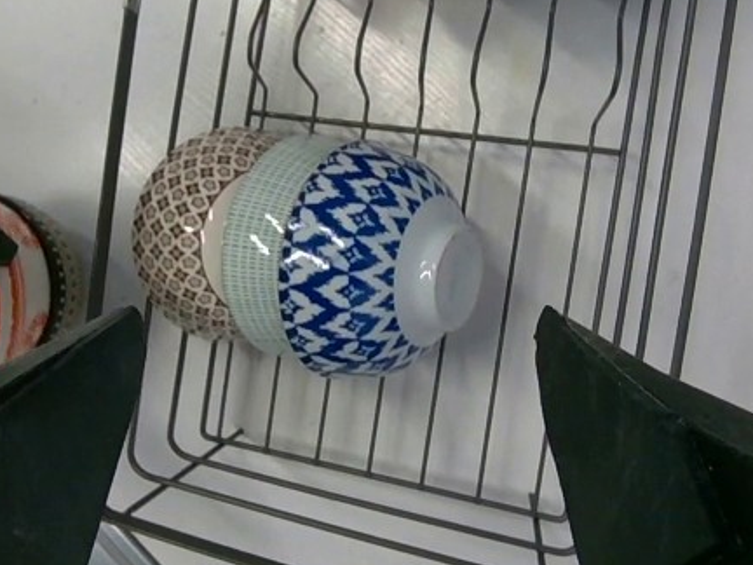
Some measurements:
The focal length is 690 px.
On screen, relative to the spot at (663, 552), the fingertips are higher.
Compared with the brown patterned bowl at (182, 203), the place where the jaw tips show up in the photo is lower.
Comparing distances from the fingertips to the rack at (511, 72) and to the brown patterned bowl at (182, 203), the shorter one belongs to the brown patterned bowl.
